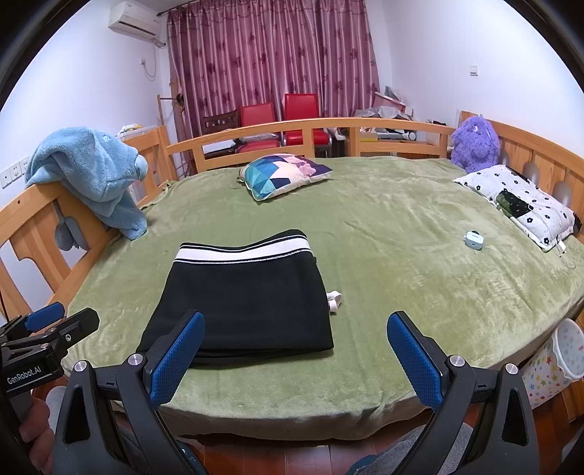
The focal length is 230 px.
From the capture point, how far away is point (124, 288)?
48.2 cm

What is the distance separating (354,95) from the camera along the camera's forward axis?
2.099m

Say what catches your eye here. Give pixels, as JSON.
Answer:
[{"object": "starred bin", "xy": [555, 362]}]

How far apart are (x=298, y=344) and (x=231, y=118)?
2.472 metres

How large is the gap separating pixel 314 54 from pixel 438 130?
1674 millimetres

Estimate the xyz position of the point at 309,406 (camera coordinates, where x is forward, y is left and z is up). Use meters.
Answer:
(0.264, -0.018, -0.224)

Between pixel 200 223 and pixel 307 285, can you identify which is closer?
pixel 307 285

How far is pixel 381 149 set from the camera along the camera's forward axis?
3.943ft

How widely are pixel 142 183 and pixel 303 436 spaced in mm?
1287

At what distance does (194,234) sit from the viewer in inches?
26.92

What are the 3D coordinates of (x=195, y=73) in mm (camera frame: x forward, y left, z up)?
(1785, 1144, 1982)

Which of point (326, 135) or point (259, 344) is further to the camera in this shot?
point (326, 135)

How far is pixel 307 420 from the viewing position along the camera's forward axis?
0.857ft

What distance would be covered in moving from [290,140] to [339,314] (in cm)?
182.3

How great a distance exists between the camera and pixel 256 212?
2.477ft

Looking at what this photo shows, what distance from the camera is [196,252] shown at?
18.52 inches

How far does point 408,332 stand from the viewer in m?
0.091

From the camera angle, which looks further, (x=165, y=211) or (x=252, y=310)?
(x=165, y=211)
